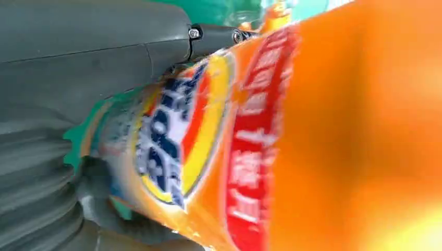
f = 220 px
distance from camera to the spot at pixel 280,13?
~41.4 centimeters
